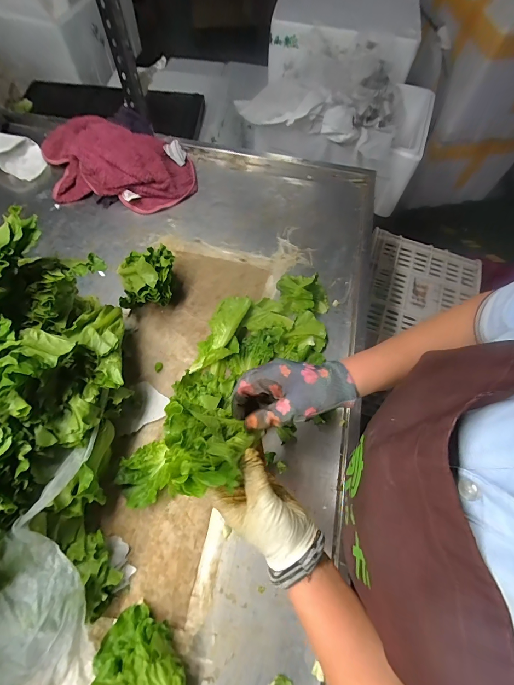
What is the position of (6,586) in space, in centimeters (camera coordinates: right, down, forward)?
(-23.4, 22.8, 29.2)

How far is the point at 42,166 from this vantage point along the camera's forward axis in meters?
0.680

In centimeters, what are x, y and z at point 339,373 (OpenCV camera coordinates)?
(8.8, 3.3, 32.9)

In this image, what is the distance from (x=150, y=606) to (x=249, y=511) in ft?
0.754

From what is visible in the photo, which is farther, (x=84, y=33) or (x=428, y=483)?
(x=84, y=33)

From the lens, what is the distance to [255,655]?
0.366m

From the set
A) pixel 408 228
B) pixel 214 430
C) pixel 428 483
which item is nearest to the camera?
pixel 428 483

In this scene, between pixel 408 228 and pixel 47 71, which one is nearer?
pixel 47 71

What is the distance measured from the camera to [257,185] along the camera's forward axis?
680 mm

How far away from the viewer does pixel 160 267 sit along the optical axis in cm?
48.8

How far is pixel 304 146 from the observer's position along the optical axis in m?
0.779

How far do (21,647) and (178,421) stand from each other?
0.271m

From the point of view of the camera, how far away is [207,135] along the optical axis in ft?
3.684

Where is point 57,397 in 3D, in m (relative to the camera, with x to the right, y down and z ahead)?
(-0.229, 0.063, 0.363)

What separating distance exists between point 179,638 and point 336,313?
1.651 ft

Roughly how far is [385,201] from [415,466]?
892 mm

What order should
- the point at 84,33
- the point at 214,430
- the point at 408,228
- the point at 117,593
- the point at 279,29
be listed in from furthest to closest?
the point at 408,228, the point at 84,33, the point at 279,29, the point at 117,593, the point at 214,430

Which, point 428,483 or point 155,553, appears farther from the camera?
point 155,553

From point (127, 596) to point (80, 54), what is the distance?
1813 mm

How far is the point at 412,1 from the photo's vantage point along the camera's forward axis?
985 millimetres

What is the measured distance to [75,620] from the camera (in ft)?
1.060

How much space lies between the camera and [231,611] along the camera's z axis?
0.383 m

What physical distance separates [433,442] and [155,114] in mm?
1272
